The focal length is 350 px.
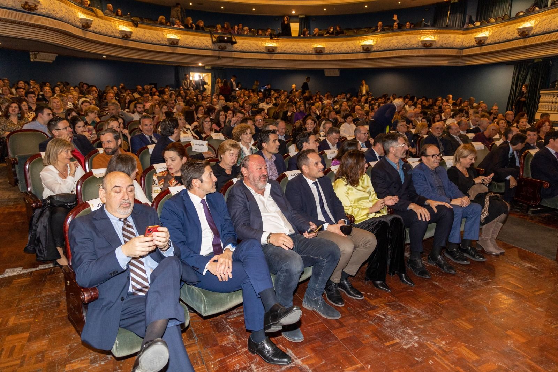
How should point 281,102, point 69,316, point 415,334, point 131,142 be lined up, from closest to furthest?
point 69,316 → point 415,334 → point 131,142 → point 281,102

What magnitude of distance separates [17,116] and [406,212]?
6.01 meters

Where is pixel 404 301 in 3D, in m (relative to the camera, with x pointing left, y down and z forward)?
(-1.01, 0.93, 2.83)

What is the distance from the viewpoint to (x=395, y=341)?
234cm

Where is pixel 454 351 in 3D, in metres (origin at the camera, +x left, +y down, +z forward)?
(-1.12, 1.06, 2.25)

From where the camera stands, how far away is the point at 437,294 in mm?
2947

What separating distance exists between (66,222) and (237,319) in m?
1.34

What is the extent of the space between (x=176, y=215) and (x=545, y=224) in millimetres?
4731

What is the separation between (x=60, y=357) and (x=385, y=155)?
10.2 ft

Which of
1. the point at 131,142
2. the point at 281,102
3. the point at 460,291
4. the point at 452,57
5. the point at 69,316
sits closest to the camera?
the point at 69,316

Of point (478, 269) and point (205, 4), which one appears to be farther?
point (205, 4)

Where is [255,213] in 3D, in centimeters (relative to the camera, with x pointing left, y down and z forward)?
(17, 20, 256)

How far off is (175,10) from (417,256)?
15.9 m

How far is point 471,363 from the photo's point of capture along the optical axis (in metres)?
2.15

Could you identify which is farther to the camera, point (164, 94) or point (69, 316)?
point (164, 94)

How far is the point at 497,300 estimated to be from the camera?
2.86 metres

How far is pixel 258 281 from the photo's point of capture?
209 cm

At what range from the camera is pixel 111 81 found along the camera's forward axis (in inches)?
601

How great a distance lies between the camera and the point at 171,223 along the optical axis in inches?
86.7

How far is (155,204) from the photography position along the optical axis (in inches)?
96.2

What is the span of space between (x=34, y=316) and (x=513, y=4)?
1710cm

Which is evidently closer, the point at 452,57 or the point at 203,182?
the point at 203,182

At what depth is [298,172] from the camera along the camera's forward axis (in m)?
3.36
